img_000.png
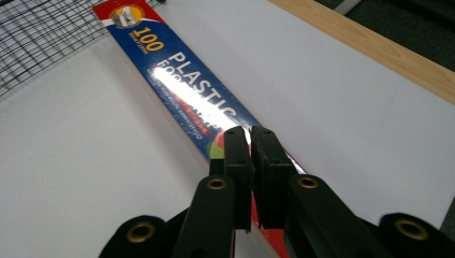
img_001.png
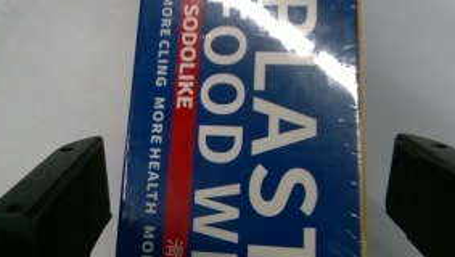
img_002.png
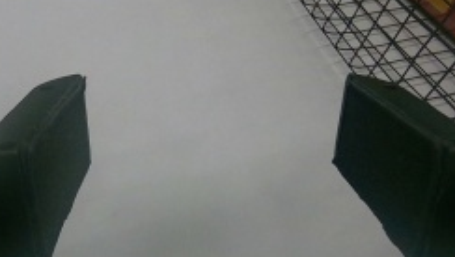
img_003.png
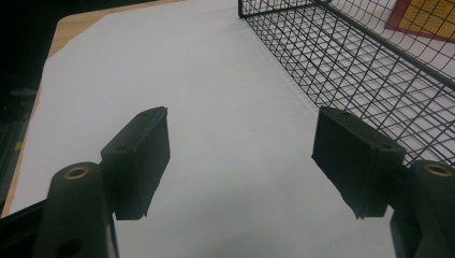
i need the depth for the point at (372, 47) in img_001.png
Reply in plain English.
Looks like 0.136 m.

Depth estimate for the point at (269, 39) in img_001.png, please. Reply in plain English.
About 0.077 m.

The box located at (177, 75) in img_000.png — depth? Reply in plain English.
0.205 m from the camera.

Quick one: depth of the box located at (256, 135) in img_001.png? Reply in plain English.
It's 0.074 m away.

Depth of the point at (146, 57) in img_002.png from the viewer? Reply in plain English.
Approximately 0.203 m.

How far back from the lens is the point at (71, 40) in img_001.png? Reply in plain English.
I'd estimate 0.143 m.

